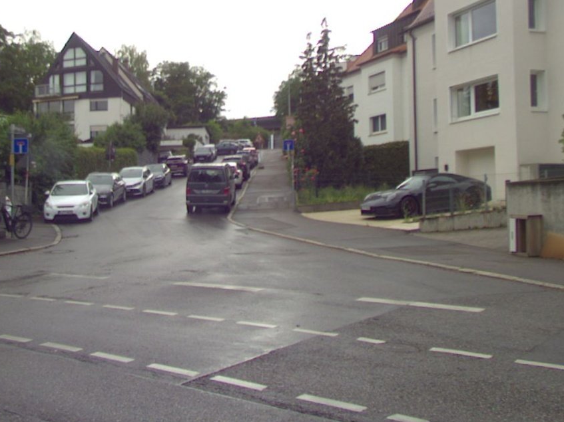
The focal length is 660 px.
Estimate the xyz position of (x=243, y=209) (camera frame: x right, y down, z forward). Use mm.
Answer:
(-1801, -85, 29870)

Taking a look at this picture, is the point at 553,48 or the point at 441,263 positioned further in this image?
the point at 553,48

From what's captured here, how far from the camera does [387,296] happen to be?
9.10m

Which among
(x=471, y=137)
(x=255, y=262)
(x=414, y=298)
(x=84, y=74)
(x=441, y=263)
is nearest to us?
(x=414, y=298)

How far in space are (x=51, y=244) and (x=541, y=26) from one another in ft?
66.4

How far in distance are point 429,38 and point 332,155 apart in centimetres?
715

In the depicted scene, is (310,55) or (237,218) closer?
(237,218)

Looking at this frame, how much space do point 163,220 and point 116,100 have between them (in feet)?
145

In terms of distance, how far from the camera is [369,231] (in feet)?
62.9

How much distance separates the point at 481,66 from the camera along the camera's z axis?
28.0m

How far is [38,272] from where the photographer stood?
488 inches

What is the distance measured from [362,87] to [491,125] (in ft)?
70.5

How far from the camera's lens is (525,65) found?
1048 inches

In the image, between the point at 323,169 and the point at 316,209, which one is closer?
the point at 316,209

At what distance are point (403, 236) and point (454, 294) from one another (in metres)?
8.98

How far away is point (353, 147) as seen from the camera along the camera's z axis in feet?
105

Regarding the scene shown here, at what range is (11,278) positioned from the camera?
38.0 feet

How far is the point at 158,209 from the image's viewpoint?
29.9 metres

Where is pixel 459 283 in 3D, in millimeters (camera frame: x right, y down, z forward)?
(2518, 1017, 10262)

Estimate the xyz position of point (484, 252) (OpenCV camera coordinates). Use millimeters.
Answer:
(4160, 839, 14969)

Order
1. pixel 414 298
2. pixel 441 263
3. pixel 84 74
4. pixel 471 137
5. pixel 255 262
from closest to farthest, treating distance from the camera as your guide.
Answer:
pixel 414 298
pixel 441 263
pixel 255 262
pixel 471 137
pixel 84 74

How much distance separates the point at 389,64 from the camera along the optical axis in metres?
45.5

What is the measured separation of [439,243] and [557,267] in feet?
16.1
